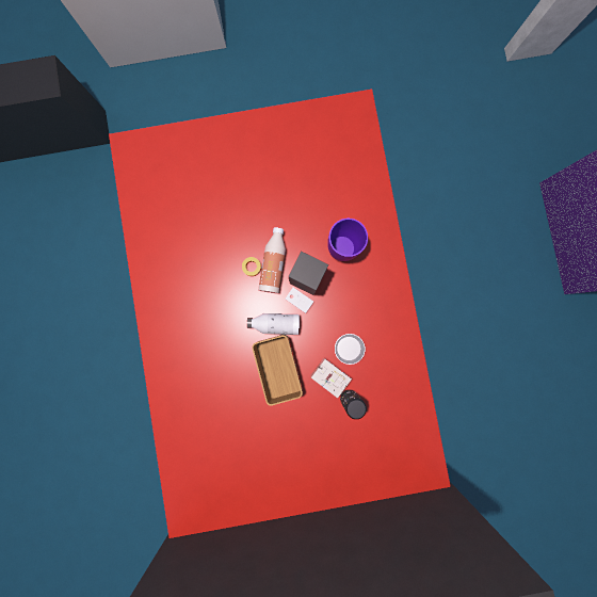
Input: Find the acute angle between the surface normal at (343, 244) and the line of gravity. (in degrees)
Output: 1°.
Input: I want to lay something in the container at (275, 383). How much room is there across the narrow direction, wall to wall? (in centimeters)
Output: 9.2 cm.
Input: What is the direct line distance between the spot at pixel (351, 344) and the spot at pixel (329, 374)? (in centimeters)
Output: 11.2 cm.
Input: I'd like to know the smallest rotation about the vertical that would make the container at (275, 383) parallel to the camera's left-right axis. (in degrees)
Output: 75°.
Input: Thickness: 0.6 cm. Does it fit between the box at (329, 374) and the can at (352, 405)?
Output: Yes.
